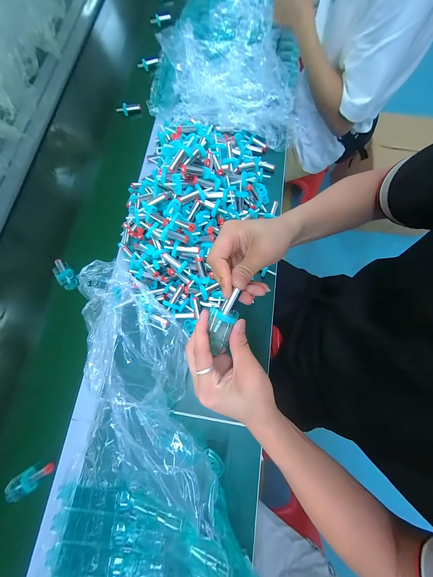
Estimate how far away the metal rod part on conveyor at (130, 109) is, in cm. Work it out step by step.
Edge pixels: (116, 109), (141, 111)
True size: about 7.0 cm
Apparent size = sqrt((141 - 116)^2 + (111 - 109)^2) = 25 px
Focal length: about 190 px
Depth = focal length * true size / apparent size = 190 * 7.0 / 25 = 53.2 cm
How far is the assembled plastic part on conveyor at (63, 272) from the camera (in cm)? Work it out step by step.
Edge pixels: (56, 259), (72, 290)
True size: about 7.5 cm
Apparent size = sqrt((72 - 56)^2 + (290 - 259)^2) = 35 px
Depth = focal length * true size / apparent size = 190 * 7.5 / 35 = 40.7 cm
